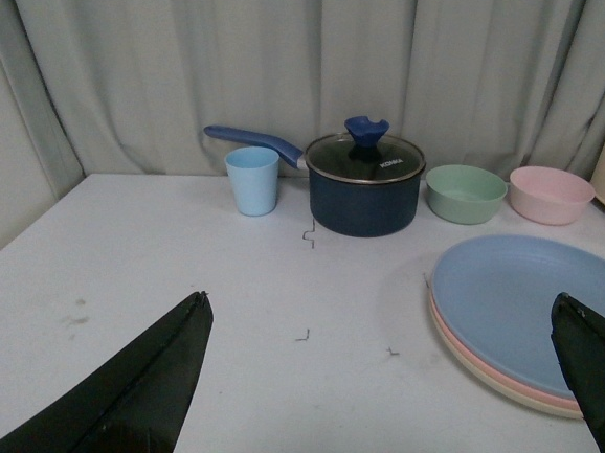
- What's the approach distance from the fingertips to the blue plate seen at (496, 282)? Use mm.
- Something like 299 mm.
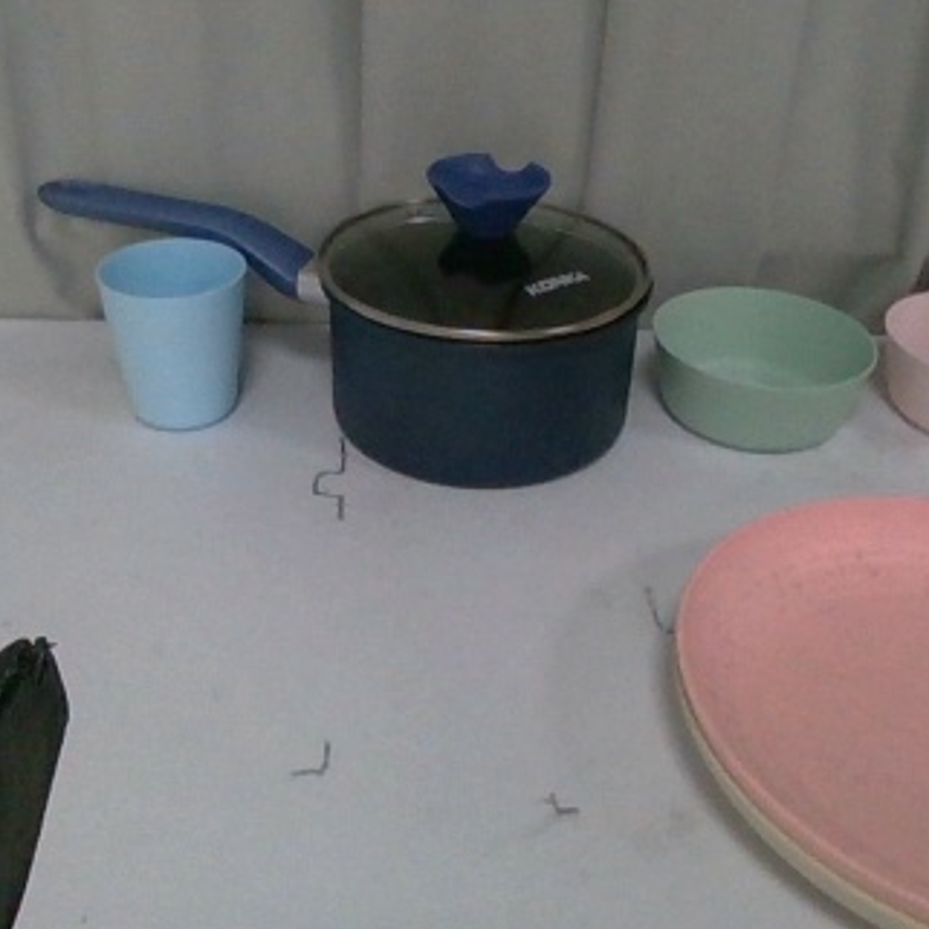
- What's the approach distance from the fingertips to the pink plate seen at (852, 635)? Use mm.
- Something like 289 mm.
